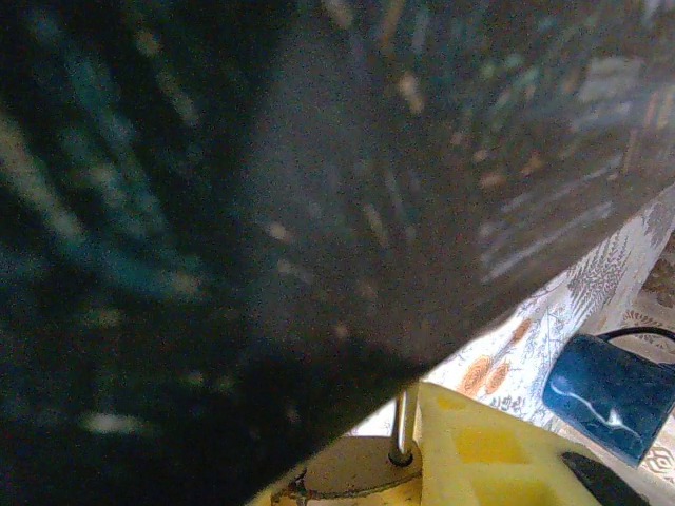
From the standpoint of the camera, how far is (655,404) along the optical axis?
0.319 meters

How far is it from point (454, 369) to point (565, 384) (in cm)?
18.8

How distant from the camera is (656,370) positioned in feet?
1.115

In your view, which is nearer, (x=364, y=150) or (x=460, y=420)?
(x=364, y=150)

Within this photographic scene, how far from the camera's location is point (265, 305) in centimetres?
4.3

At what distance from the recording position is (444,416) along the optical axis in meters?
0.073

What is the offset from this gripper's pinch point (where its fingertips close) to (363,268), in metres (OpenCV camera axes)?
(0.001, -0.033, -0.046)

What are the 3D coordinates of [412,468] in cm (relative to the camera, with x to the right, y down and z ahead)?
(1.3, 4.0, 7.5)

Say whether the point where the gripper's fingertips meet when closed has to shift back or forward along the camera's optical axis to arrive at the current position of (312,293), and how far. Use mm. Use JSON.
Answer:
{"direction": "back", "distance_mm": 48}

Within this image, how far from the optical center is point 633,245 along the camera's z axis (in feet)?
1.329

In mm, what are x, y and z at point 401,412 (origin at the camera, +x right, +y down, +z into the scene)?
(12, 31, 79)

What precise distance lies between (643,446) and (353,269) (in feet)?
1.266

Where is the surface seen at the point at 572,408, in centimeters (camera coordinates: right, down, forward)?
(20.5, 13.7, 36.0)

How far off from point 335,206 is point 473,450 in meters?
0.055

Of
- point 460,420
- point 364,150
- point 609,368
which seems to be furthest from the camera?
point 609,368

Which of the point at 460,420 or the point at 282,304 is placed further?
the point at 460,420

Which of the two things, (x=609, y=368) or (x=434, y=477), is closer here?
(x=434, y=477)

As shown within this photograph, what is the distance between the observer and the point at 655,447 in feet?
1.644

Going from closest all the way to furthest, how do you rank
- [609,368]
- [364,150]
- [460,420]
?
[364,150] < [460,420] < [609,368]

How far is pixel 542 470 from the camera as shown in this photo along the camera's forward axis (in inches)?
2.27

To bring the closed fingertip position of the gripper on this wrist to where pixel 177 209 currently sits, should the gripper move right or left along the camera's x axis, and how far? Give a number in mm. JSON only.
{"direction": "left", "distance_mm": 16}

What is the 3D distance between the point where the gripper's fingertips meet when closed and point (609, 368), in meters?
0.348

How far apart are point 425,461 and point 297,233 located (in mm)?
41

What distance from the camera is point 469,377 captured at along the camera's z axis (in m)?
0.262

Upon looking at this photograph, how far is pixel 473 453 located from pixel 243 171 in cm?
6.3

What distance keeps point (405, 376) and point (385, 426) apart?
17.0 centimetres

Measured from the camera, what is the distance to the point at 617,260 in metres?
0.387
